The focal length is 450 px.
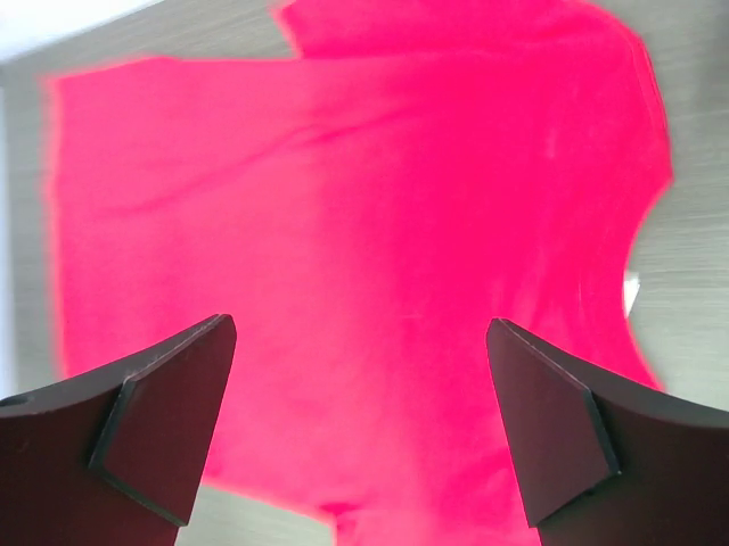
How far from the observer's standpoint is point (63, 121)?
0.567 m

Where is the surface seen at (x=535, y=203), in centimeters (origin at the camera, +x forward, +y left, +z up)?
(31.7, -12.1, 4.9)

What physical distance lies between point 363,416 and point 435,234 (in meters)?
0.171

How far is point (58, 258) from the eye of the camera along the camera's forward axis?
585mm

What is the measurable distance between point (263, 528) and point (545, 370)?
44.3cm

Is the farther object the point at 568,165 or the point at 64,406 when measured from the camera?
the point at 568,165

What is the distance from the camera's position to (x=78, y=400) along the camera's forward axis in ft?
0.244

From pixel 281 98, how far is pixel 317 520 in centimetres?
39.7

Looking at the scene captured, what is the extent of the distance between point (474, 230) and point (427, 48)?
0.148 meters

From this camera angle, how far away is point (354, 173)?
381 millimetres

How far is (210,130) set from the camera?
454 mm

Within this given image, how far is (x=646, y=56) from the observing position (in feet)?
0.933

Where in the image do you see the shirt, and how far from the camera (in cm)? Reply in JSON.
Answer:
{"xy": [365, 228], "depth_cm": 37.9}

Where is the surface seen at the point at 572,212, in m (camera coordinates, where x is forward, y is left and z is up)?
(0.306, -0.142, 0.042)

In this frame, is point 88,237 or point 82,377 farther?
point 88,237

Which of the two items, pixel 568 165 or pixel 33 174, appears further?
pixel 33 174

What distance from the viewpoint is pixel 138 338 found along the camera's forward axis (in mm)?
519

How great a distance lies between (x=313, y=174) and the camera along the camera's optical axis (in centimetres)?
40.1
